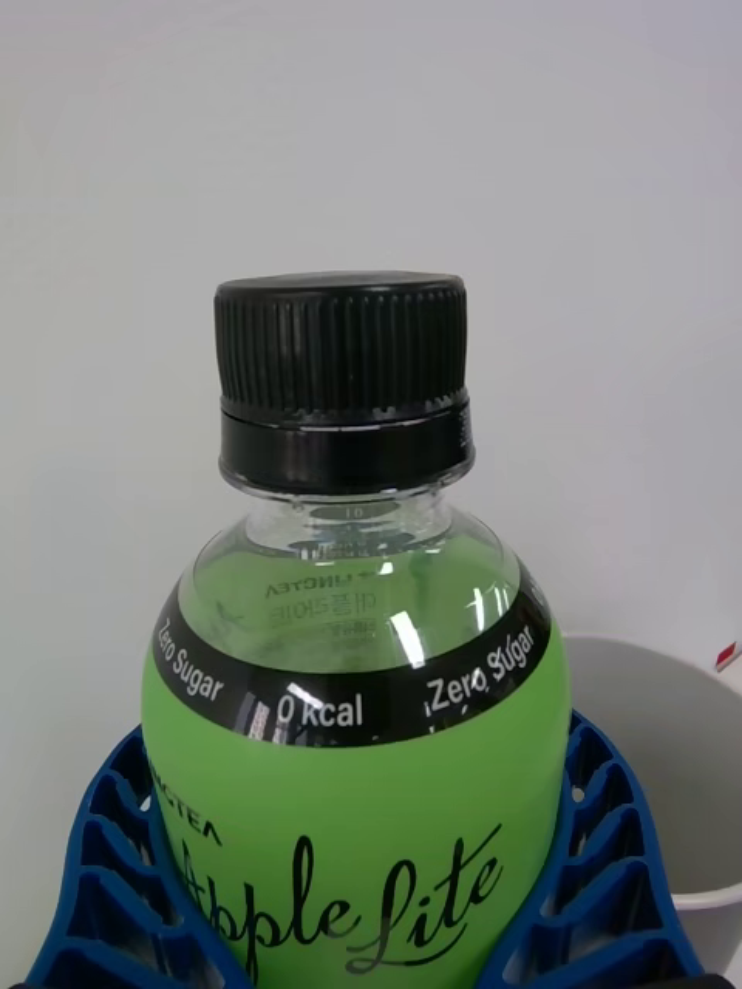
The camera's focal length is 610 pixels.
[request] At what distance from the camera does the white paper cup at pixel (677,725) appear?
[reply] 17 in
